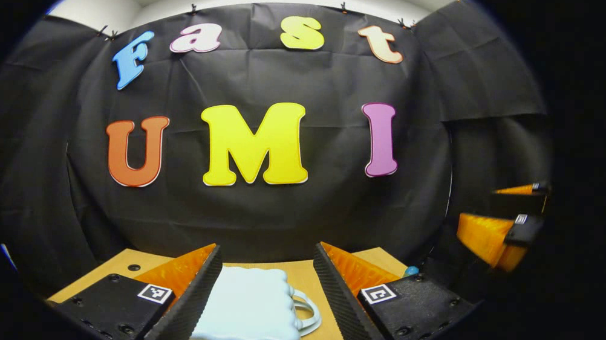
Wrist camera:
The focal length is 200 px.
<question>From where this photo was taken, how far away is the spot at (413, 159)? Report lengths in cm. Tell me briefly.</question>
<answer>70.7 cm from the camera.</answer>
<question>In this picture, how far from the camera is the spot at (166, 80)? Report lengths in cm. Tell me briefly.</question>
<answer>51.1 cm from the camera.</answer>
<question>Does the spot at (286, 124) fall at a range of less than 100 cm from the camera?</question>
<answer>Yep</answer>
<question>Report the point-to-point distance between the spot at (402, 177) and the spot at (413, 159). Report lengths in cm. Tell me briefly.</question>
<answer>Close to 10.0 cm.</answer>
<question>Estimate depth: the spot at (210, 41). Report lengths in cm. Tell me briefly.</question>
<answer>About 53.7 cm.</answer>
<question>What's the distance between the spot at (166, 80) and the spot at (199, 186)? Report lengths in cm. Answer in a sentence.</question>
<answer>That's roughly 47.8 cm.</answer>
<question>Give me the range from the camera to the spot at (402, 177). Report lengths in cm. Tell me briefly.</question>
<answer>70.1 cm or so.</answer>
